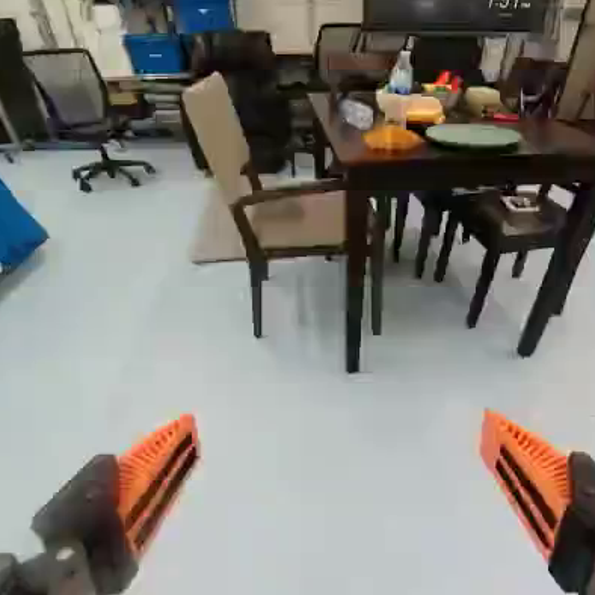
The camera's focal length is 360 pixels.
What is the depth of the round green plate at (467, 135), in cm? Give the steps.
True size ≈ 24.8 cm
Opposite edges: (426, 133), (521, 138)
Size in the image = √((521 - 426)² + (138 - 133)²) = 95 px
Depth = focal length · true size / size in the image = 360 · 24.8 / 95 = 94.0 cm
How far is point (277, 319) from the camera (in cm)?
155.5
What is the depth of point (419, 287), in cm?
175.6
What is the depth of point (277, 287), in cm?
174.4
